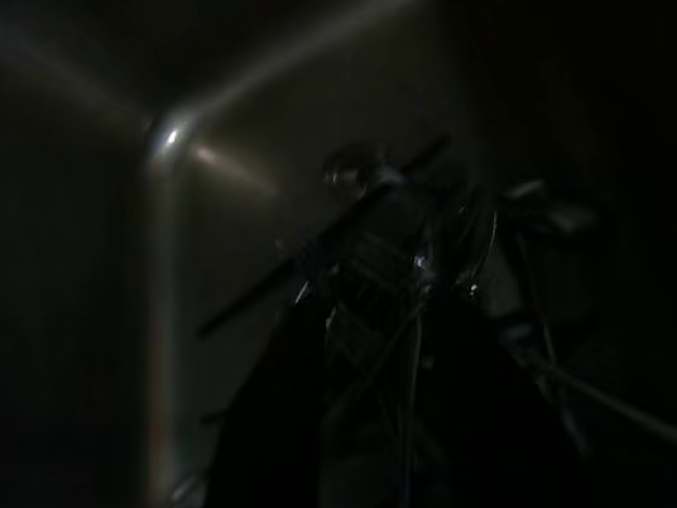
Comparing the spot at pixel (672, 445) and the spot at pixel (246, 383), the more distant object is the spot at pixel (672, 445).
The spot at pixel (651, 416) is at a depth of 182 millimeters.
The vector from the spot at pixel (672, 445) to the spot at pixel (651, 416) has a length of 11 millimeters.
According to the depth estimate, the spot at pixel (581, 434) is 171 millimeters from the camera.
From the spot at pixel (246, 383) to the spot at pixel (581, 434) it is 134 millimeters.
